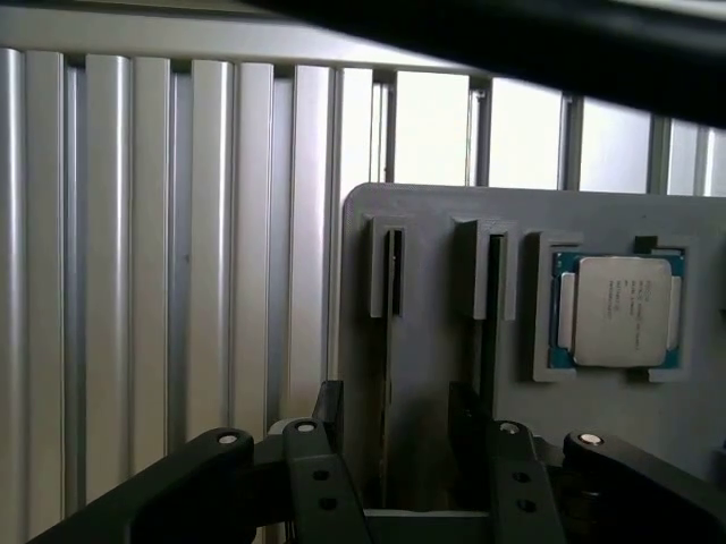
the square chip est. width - 50 mm
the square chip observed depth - 169 mm
